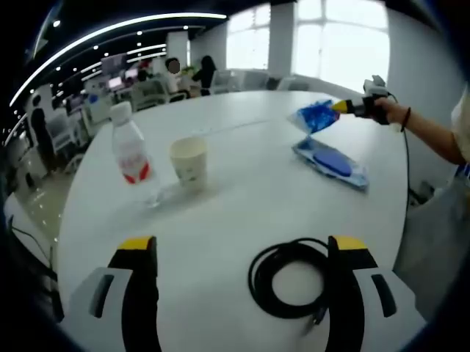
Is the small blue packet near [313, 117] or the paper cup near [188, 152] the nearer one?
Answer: paper cup
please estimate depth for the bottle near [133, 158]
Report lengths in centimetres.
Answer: 17.3
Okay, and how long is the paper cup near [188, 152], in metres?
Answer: 0.094
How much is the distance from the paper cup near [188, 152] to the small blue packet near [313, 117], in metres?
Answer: 0.308
